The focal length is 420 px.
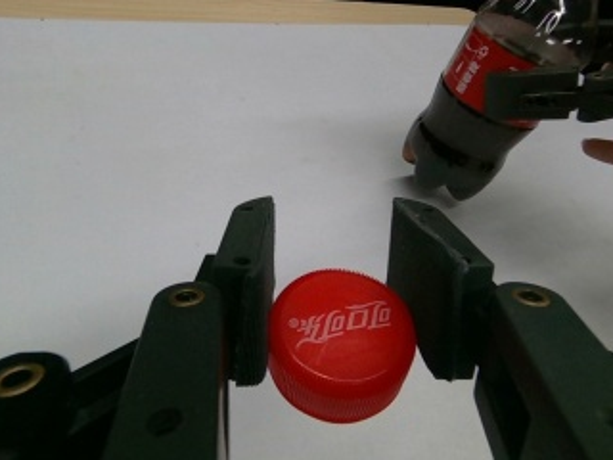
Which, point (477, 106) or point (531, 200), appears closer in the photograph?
point (477, 106)

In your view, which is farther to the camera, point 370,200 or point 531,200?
point 531,200

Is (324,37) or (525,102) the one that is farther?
(324,37)

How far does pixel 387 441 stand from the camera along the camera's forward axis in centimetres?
19.1

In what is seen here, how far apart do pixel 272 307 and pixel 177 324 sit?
2.8cm

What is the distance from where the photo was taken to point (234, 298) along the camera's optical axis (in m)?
0.080

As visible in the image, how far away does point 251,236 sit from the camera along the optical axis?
9.0 centimetres

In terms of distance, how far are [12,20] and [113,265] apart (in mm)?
219

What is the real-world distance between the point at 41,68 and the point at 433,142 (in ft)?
0.858

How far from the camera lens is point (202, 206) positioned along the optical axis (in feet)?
0.791

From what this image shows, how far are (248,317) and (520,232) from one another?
282mm

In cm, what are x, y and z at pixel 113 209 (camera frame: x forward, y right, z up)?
(22.4, -10.4, 1.1)

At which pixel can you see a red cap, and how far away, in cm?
[340,344], 8.4 cm

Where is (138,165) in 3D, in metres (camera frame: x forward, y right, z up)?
(0.246, -0.100, 0.038)

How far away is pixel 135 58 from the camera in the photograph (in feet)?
0.994

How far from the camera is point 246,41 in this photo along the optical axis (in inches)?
14.14

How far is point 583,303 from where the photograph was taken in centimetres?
28.0

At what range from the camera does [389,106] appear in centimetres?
35.9
